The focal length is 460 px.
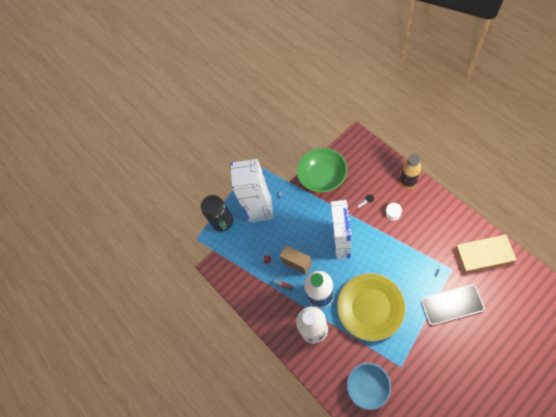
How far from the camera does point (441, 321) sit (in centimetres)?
109.3

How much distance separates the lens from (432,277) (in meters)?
1.147

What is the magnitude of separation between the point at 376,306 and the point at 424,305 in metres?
0.120

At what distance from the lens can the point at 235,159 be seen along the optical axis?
247.0cm

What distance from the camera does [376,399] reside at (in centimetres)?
104.7

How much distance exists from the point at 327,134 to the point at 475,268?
1476 mm

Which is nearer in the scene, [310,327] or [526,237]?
[310,327]

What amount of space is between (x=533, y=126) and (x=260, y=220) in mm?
1785

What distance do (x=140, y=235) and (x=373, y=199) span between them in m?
1.473

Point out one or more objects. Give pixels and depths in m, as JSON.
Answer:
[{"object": "bottle", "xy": [311, 325], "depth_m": 0.997}, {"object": "bowl", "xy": [369, 386], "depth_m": 1.064}, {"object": "box", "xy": [295, 260], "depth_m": 1.152}]

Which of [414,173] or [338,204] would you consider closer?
[338,204]

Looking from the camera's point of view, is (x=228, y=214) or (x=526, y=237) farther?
(x=526, y=237)

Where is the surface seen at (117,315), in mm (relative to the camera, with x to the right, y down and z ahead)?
(-749, 502, 2207)

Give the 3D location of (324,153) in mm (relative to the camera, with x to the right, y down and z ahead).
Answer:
(136, -160, 1312)

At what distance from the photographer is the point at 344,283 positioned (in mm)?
1174

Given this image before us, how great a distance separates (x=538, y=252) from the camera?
203.7 cm

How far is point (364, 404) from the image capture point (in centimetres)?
103.7

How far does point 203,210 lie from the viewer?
3.886 ft
